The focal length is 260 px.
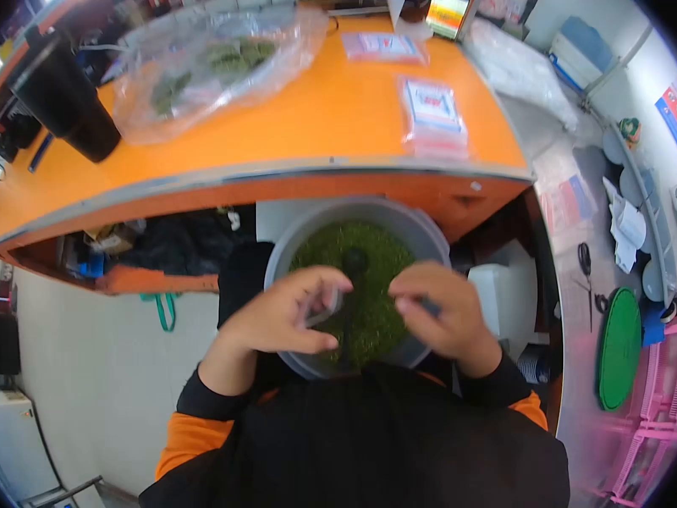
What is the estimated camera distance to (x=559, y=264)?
0.284 metres

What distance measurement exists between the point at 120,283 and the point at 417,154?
4.312ft

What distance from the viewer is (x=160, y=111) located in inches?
10.00

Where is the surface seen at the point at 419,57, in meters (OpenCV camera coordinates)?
(0.135, -0.315, 0.315)

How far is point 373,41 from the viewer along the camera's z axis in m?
0.310

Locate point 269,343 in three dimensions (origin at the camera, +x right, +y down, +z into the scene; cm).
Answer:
(-6.2, 8.1, 22.1)

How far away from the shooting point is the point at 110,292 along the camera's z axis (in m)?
0.917

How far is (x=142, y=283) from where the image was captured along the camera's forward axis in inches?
36.01

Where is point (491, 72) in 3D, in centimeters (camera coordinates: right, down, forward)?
(30.8, -35.8, 35.3)

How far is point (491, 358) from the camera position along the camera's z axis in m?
0.219

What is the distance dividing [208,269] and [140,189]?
745mm

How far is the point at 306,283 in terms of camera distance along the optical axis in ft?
0.802

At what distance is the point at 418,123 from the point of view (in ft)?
0.865

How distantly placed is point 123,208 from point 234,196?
0.172m

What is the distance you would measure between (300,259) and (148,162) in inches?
11.12

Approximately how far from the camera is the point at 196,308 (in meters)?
1.046
